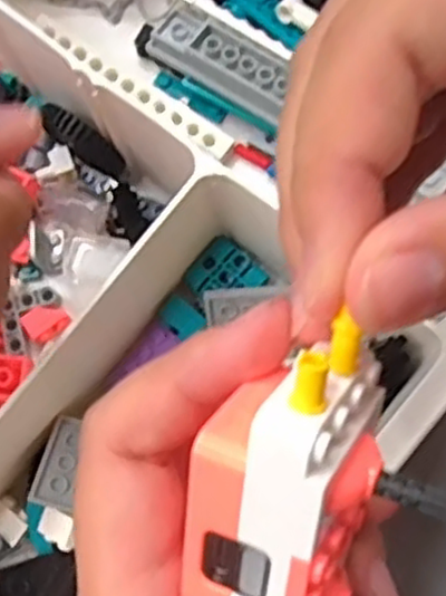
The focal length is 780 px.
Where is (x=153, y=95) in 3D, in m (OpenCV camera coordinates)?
(-0.027, -0.078, 0.320)

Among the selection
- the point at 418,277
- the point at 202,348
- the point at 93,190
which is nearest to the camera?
the point at 418,277

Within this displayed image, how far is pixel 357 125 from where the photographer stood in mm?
114

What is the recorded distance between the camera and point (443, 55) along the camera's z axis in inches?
4.43

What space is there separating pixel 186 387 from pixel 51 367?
17.8 cm

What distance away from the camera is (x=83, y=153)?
30.7cm

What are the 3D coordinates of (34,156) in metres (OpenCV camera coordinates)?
(-0.073, -0.054, 0.316)

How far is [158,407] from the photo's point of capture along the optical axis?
135 millimetres

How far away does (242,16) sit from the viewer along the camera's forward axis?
1.028 ft

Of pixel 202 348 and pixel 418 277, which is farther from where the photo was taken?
pixel 202 348

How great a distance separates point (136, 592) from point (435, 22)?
0.102 m

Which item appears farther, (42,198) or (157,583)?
(42,198)

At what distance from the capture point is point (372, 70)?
0.112 meters

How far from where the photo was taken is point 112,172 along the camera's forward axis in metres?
0.308

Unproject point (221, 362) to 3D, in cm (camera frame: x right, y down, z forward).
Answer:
(0.0, 1.1, 13.4)

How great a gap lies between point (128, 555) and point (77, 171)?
20.2 cm

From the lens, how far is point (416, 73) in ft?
0.376

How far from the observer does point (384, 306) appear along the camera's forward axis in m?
0.115

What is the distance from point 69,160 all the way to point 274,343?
0.196m

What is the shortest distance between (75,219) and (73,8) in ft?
0.313

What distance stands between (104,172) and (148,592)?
0.204m

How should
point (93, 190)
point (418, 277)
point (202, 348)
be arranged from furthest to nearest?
point (93, 190) > point (202, 348) > point (418, 277)
